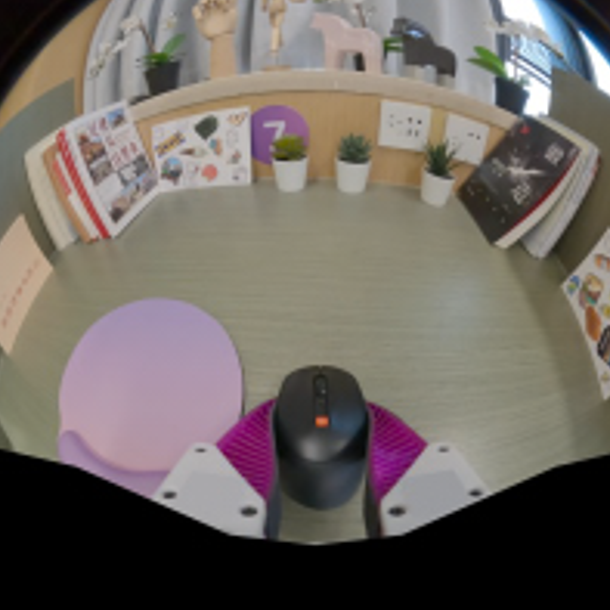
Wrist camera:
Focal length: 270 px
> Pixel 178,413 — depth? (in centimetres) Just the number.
19
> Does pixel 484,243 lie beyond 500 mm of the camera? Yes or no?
No
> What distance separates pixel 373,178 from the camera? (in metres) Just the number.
0.45
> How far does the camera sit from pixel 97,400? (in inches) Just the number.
8
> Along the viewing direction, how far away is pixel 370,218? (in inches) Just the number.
15
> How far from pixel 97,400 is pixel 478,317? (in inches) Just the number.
16
